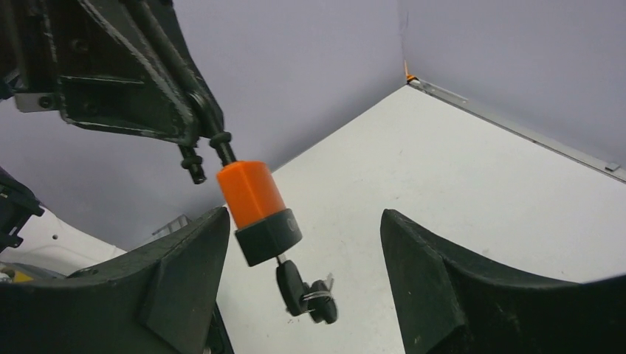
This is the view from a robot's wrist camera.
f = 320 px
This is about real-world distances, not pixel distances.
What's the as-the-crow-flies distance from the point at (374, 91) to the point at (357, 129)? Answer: It comes to 6.2 in.
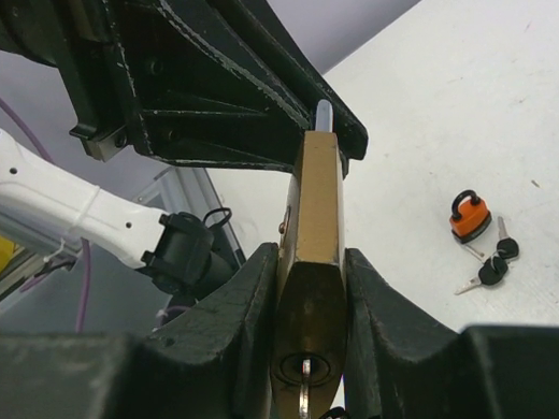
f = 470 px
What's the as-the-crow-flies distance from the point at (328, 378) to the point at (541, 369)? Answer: It comes to 3.0 in.
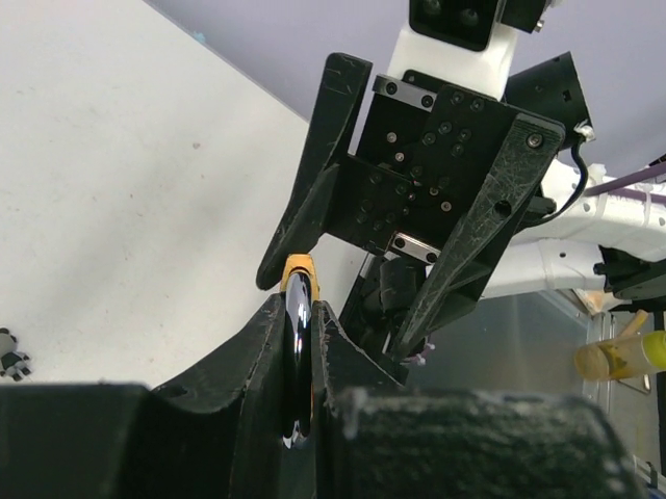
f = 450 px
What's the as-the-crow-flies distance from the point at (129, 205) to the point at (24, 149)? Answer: It comes to 5.6 in.
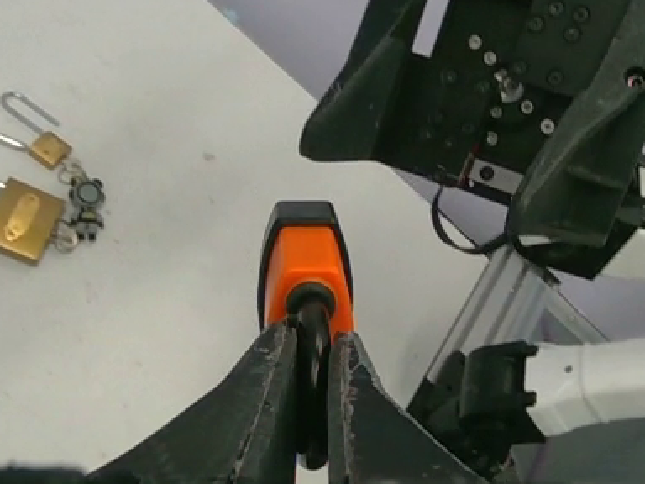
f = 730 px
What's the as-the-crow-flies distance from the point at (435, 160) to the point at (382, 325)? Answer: It comes to 18.3 in.
